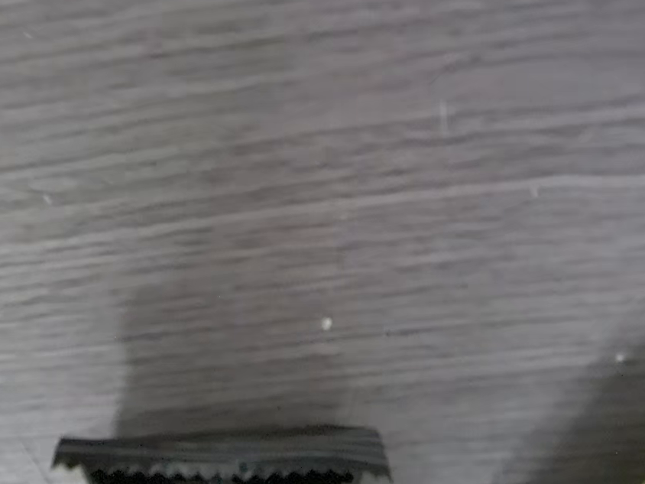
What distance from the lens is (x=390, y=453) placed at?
0.340 ft

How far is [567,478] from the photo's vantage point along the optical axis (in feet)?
0.35

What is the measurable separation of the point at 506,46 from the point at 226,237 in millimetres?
58

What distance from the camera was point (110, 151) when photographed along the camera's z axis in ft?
0.29

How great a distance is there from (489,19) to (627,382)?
66mm

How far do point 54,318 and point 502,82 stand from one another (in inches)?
3.61

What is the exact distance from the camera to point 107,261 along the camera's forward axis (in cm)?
9.3

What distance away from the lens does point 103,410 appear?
0.10 m

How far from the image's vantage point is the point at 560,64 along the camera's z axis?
0.10 metres

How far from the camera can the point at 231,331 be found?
97 millimetres

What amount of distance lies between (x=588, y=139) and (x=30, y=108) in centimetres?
10.0

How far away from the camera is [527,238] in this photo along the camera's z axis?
0.328ft

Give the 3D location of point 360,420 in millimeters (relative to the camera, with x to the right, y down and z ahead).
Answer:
(6, 32, 102)

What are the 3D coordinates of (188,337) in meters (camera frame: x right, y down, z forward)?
(-0.026, 0.017, 0.096)

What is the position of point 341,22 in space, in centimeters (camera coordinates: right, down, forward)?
(0.3, -3.6, 9.1)

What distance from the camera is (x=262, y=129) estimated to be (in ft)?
0.30

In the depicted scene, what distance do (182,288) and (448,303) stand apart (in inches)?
1.94

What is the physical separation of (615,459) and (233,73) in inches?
3.83
